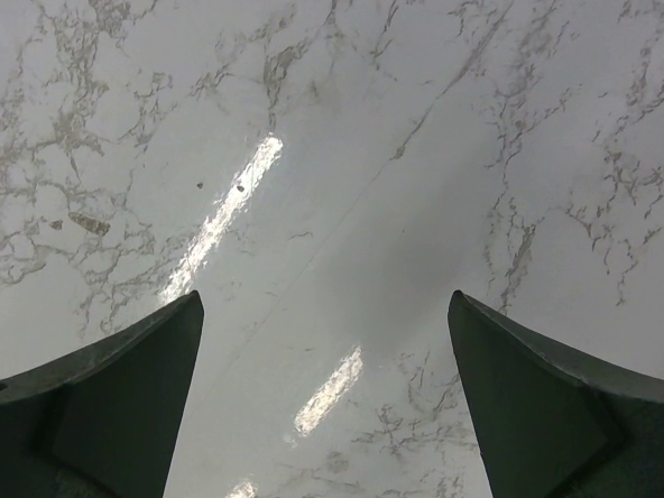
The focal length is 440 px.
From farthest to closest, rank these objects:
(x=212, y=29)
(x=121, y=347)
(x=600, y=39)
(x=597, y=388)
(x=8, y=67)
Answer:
(x=8, y=67)
(x=212, y=29)
(x=600, y=39)
(x=121, y=347)
(x=597, y=388)

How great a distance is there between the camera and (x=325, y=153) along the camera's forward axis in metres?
0.22

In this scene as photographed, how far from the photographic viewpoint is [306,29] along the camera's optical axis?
0.21m

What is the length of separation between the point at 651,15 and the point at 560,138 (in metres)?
0.06

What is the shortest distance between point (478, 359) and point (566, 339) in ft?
0.40

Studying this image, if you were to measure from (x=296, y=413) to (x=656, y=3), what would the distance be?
26.1 centimetres

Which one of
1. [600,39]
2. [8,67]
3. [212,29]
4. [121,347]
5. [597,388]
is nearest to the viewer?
[597,388]

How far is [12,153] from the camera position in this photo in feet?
0.81

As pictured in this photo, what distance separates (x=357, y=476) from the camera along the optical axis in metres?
0.24

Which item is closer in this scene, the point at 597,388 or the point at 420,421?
the point at 597,388

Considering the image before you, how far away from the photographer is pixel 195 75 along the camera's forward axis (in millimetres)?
224

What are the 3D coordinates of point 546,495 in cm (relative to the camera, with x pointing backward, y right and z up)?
(-8.5, 4.2, -4.8)

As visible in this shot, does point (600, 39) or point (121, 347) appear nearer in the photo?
point (121, 347)

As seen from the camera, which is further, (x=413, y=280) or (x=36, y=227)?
(x=36, y=227)

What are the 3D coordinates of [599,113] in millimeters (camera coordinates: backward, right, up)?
(-198, 122, 62)

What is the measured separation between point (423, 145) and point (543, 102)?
0.06 meters

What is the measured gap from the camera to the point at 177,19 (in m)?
0.22

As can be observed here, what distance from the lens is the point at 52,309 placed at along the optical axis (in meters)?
0.26

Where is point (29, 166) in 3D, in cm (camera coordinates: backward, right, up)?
(-24.8, -17.3, 4.7)

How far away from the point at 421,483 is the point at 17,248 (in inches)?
10.62

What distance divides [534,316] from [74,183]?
0.26m

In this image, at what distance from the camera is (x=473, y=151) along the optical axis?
0.685 ft

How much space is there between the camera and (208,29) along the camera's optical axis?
219 millimetres
